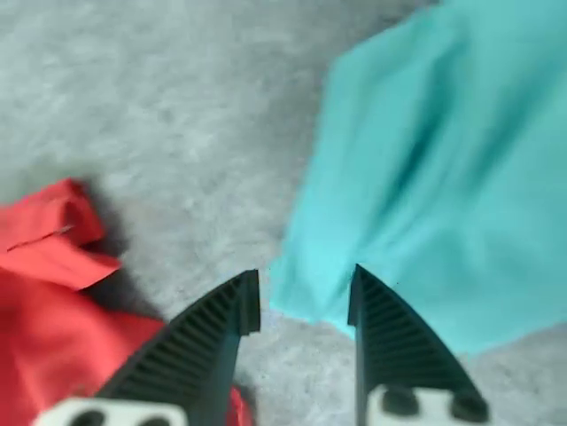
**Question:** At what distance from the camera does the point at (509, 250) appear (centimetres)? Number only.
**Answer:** 14

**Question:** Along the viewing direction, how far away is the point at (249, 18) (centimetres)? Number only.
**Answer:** 17

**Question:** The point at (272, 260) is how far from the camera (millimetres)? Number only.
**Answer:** 188

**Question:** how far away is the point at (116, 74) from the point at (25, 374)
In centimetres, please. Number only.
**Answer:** 14

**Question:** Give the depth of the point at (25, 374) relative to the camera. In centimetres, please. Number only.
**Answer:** 18

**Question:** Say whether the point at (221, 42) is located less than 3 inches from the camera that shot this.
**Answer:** No.

